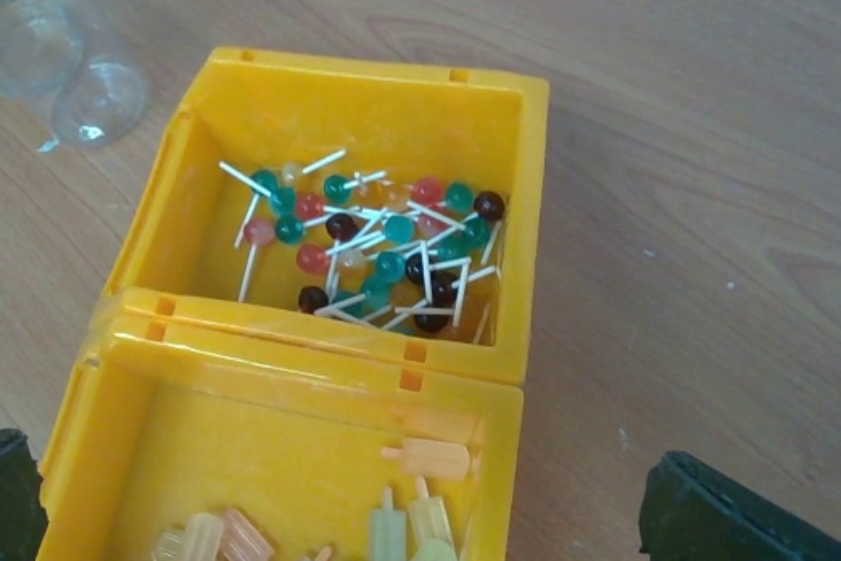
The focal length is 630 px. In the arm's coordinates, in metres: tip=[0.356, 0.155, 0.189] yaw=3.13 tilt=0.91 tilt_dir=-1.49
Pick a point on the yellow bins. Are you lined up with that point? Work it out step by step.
Yellow bins: pixel (324, 78)
Spot straight below the gripper: (401, 532)
Offset right in the image ≈ -0.023 m
Offset up in the image ≈ 0.168 m
Image right, in the arm's axes = (cos(yaw), sin(yaw)) = (cos(3.13), sin(3.13)) = (-1.000, 0.012)
Image up, in the arm's axes = (-sin(yaw), cos(yaw)) = (-0.012, -1.000)
Move = offset right × image right + offset up × image up = -0.023 × (-1.000, 0.012) + 0.168 × (-0.012, -1.000) = (0.021, -0.168) m
Goal = tip + move = (0.356, 0.155) + (0.021, -0.168) = (0.377, -0.013) m
Length of the move = √(0.021² + (-0.168)²) = 0.169 m
Lined up (within 0.02 m)? 0.169 ≥ 0.02, so no
